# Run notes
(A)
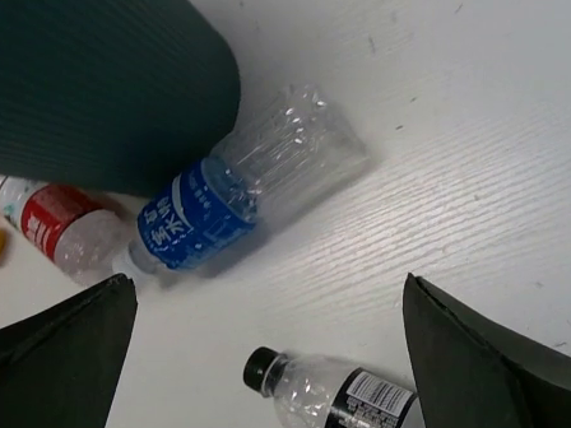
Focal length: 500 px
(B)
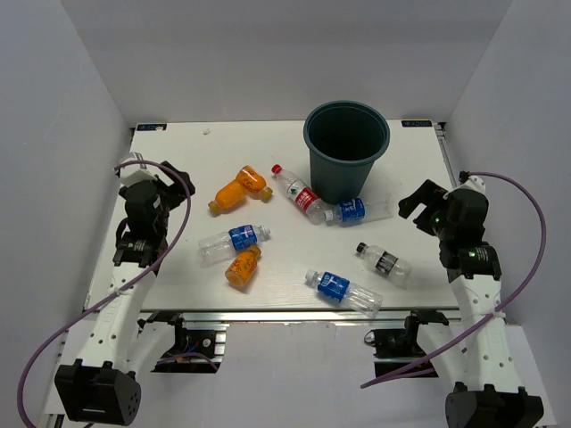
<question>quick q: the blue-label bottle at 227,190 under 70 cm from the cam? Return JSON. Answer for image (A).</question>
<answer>{"estimate": true}</answer>
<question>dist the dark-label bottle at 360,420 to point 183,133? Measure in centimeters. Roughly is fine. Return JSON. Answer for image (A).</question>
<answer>{"estimate_cm": 23}</answer>
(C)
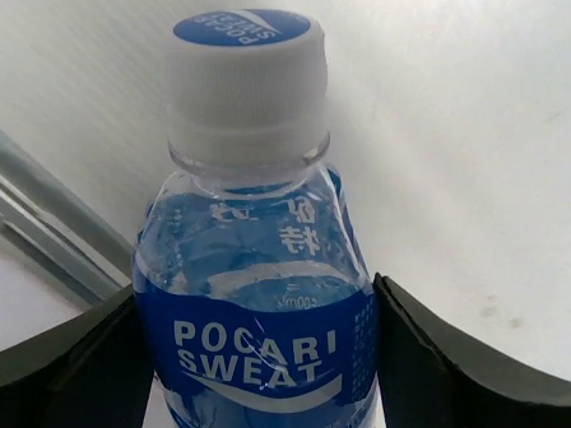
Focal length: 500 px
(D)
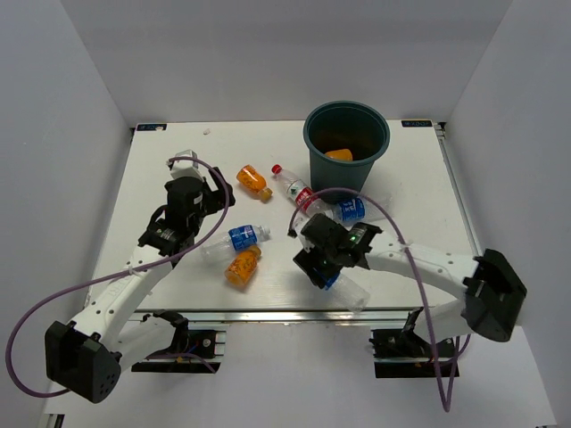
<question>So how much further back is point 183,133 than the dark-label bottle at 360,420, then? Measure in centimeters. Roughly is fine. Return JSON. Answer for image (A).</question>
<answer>{"estimate_cm": 9}</answer>
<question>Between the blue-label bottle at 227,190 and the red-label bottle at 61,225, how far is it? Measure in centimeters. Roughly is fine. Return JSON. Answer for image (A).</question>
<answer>{"estimate_cm": 15}</answer>
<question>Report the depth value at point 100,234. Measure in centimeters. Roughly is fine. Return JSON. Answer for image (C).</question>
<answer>{"estimate_cm": 22}</answer>
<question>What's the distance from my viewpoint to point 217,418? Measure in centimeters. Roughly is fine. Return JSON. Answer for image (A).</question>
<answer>{"estimate_cm": 38}</answer>
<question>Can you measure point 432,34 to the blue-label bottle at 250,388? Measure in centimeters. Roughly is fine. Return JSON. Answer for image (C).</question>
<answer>{"estimate_cm": 13}</answer>
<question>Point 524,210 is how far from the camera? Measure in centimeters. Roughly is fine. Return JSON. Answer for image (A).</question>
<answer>{"estimate_cm": 31}</answer>
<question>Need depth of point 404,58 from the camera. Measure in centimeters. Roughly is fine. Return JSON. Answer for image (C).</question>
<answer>{"estimate_cm": 18}</answer>
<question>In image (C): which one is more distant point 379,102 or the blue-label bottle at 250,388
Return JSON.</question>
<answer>{"estimate": "point 379,102"}</answer>
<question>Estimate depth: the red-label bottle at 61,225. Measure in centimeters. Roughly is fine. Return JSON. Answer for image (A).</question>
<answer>{"estimate_cm": 40}</answer>
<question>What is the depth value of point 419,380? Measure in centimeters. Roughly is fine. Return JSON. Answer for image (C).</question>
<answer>{"estimate_cm": 9}</answer>
